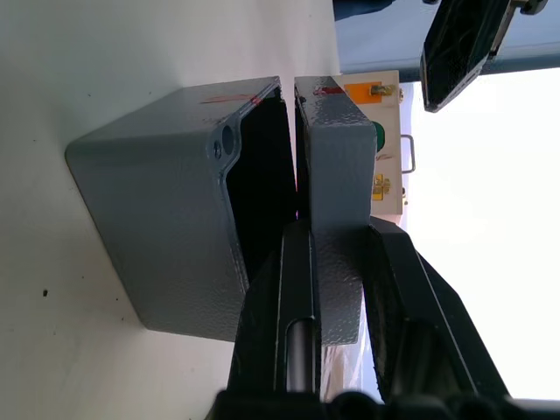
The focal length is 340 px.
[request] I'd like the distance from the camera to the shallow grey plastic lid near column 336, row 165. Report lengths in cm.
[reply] 8.1
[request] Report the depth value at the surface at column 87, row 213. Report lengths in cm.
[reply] 9.7
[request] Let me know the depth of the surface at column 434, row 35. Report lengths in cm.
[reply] 16.0
